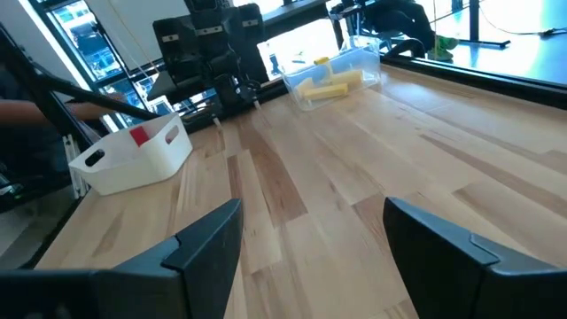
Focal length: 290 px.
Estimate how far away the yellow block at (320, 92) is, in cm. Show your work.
Actual size ≈ 9.2 cm
Endpoints: (304, 96), (347, 88)
Size in the image = √((347 − 304)² + (96 − 88)²) = 44 px
Depth = focal length × actual size / size in the image = 290 × 9.2 / 44 = 60.6 cm
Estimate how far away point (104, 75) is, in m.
3.15
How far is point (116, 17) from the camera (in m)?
2.83
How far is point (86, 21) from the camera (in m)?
2.88
